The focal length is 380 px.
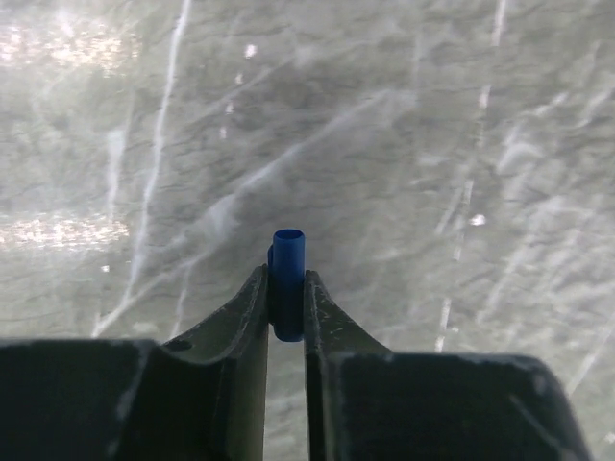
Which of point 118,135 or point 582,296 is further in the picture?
point 582,296

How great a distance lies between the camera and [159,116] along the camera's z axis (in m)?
0.129

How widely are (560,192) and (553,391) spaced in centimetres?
19.4

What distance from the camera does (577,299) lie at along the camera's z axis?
0.723 feet

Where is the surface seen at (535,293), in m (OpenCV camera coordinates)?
(0.129, 0.034, 0.209)

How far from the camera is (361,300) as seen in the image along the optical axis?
0.582 feet

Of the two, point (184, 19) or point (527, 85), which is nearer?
point (184, 19)

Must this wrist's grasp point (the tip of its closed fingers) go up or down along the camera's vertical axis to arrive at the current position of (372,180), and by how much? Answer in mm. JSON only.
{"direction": "up", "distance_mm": 40}

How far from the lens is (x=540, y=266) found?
0.667 feet

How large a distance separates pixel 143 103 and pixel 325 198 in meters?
0.075

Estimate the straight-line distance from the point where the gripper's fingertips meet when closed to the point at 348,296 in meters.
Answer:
0.038

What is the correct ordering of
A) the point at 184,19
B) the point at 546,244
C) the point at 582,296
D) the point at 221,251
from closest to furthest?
the point at 184,19
the point at 221,251
the point at 546,244
the point at 582,296

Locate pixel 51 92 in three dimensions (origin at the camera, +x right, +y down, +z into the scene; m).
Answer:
(-0.081, -0.045, 0.118)

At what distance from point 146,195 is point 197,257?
0.031 m

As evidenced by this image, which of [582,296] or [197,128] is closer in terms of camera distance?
[197,128]

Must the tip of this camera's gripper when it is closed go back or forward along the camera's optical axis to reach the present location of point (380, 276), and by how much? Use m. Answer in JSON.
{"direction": "forward", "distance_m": 0.027}

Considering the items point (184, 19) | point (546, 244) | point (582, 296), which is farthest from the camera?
point (582, 296)

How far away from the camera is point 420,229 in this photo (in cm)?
17.3

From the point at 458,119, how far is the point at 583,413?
0.793 feet

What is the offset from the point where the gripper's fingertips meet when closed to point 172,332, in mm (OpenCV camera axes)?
(-50, 24, 7)

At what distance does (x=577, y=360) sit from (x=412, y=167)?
0.187 m

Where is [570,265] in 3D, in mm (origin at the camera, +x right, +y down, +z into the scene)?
(149, 18, 209)

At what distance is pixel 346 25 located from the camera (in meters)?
0.136

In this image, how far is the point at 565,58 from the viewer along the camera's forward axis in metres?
0.165

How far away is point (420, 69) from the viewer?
0.149m

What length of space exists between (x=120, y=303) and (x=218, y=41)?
104 mm

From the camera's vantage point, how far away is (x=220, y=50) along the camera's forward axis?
0.418 feet
